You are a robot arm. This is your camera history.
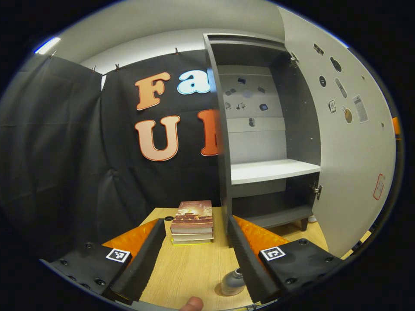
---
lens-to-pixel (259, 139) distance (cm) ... 67.3
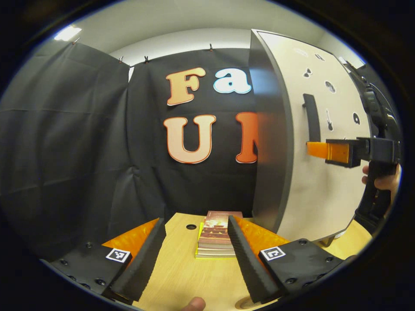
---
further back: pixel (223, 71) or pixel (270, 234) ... pixel (223, 71)
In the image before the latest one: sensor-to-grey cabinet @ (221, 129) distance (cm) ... 39.2
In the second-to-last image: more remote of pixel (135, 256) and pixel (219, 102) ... pixel (219, 102)
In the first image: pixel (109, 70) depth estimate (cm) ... 75.8
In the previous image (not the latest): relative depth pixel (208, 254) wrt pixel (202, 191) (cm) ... -46.4
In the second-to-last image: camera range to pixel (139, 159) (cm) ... 88.6
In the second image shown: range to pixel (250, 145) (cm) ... 73.8
